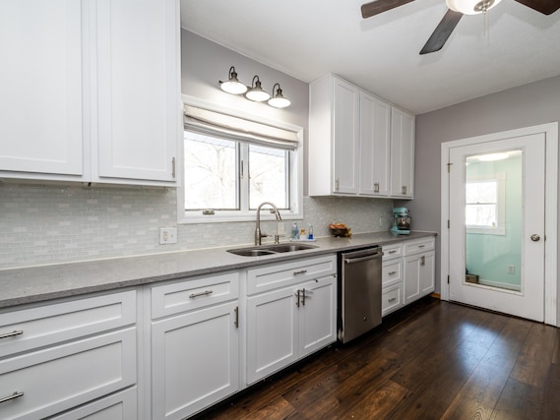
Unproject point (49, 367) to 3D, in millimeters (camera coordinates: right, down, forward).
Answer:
(-924, 634, 1098)

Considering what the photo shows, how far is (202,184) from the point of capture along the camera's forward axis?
222 centimetres

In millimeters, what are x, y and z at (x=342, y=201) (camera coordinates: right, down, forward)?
(769, -109, 3185)

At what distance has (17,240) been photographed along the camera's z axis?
1.46 metres

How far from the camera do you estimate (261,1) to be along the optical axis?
1.74 metres

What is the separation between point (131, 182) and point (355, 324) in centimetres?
204

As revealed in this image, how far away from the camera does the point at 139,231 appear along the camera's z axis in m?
1.81

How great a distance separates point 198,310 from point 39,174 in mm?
1002

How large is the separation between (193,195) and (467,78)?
9.80 ft

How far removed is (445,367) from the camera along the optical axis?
1.93 m

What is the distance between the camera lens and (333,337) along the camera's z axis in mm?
2176

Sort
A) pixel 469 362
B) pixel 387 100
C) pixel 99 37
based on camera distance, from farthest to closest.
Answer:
1. pixel 387 100
2. pixel 469 362
3. pixel 99 37

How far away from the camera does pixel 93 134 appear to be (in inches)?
54.8

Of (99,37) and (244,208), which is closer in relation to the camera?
(99,37)

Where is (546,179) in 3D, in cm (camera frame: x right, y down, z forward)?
(278, -32, 259)

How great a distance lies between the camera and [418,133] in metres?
3.67

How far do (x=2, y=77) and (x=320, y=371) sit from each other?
2438mm

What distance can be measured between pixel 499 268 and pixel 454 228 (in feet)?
2.08

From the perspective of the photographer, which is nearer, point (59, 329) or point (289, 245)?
point (59, 329)

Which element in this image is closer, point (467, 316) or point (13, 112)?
point (13, 112)

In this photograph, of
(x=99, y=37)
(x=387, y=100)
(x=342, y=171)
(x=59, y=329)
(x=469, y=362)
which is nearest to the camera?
(x=59, y=329)

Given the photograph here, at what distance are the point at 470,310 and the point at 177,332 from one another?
328 centimetres

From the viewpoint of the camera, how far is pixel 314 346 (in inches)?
80.2
